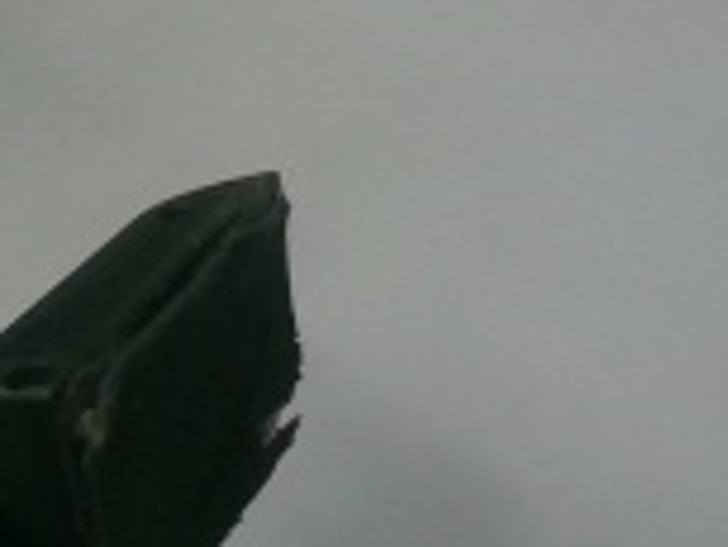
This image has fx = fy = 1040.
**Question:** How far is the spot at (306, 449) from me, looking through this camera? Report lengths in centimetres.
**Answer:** 17.0 cm

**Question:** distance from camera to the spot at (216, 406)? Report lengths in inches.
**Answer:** 3.2 in

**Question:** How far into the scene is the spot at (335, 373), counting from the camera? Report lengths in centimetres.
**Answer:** 17.9 cm

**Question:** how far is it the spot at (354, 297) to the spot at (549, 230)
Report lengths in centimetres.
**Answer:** 3.8 cm

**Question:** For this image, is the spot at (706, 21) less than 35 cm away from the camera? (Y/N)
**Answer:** Y

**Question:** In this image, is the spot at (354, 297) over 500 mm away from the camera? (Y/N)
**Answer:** N

